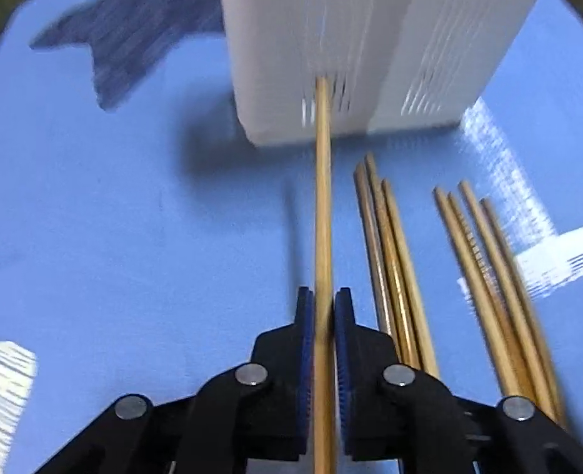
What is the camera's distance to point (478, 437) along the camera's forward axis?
6.4 centimetres

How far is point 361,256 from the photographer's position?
0.595ft

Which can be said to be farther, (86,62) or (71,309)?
(86,62)

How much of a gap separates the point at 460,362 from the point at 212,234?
133 millimetres

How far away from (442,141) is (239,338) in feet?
0.51

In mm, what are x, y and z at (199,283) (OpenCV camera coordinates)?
(-43, 22, 175)

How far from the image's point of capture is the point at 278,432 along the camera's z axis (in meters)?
0.07

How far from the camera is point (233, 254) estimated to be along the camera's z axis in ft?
0.59

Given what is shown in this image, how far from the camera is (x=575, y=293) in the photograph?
0.567 feet

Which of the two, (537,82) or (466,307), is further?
(537,82)

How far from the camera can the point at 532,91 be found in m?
0.23

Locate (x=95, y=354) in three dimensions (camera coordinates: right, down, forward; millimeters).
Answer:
(-93, 57, 160)

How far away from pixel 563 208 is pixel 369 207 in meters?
0.13

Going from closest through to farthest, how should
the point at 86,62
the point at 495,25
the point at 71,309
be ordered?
the point at 495,25
the point at 71,309
the point at 86,62

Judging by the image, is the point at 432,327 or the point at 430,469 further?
the point at 432,327

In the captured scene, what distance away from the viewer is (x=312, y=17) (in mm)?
122

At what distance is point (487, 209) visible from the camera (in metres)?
0.19

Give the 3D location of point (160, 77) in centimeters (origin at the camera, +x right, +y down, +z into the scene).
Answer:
(-8.6, -10.0, 22.2)

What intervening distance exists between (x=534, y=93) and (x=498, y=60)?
10.3 centimetres

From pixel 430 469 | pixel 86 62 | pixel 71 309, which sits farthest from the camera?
pixel 86 62

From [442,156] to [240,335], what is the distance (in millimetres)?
145

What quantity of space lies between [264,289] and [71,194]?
0.401ft

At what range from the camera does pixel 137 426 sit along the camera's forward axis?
6.6 cm
